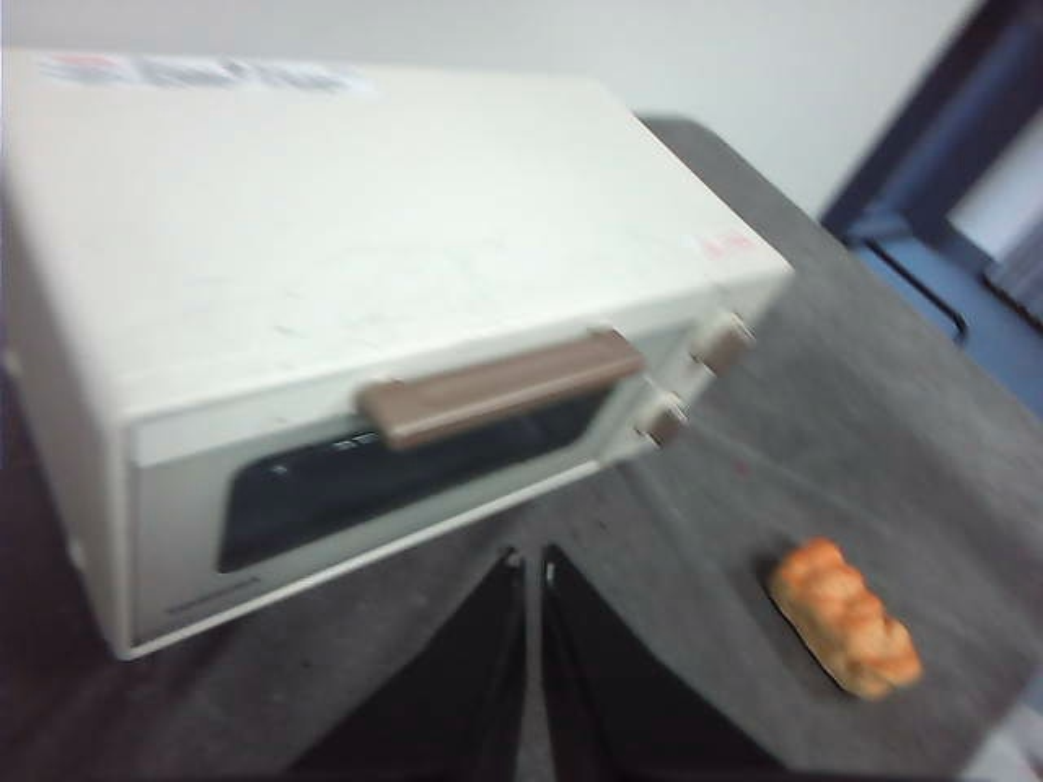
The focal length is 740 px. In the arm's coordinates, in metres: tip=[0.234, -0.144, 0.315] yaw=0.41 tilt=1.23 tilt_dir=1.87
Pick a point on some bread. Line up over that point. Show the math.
Bread: at (846, 619)
Where the gripper would land: below the picture
Offset right in the picture ~ 0.290 m
Offset up in the picture ~ 0.195 m
Picture right, in the arm's axes = (cos(yaw), sin(yaw)) = (cos(0.41), sin(0.41)) = (0.917, 0.399)
Picture up, in the arm's axes = (-sin(yaw), cos(yaw)) = (-0.399, 0.917)
Move = offset right * picture right + offset up * picture up = 0.290 * (0.917, 0.399) + 0.195 * (-0.399, 0.917) = (0.188, 0.295) m
Goal = tip + move = (0.234, -0.144) + (0.188, 0.295) = (0.422, 0.151) m
Distance to move = sqrt(0.188**2 + 0.295**2) = 0.350 m
Lined up already (within 0.02 m)? 0.350 >= 0.02, so no
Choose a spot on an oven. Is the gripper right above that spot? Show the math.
Oven: at (377, 311)
Where the gripper would land: below the picture
Offset right in the picture ~ -0.040 m
Offset up in the picture ~ 0.160 m
Picture right, in the arm's axes = (cos(yaw), sin(yaw)) = (cos(0.41), sin(0.41)) = (0.917, 0.399)
Picture up, in the arm's axes = (-sin(yaw), cos(yaw)) = (-0.399, 0.917)
Move = offset right * picture right + offset up * picture up = -0.040 * (0.917, 0.399) + 0.160 * (-0.399, 0.917) = (-0.101, 0.131) m
Goal = tip + move = (0.234, -0.144) + (-0.101, 0.131) = (0.133, -0.013) m
Distance to move = sqrt((-0.101)**2 + 0.131**2) = 0.165 m
Lined up (within 0.02 m)? 0.165 >= 0.02, so no
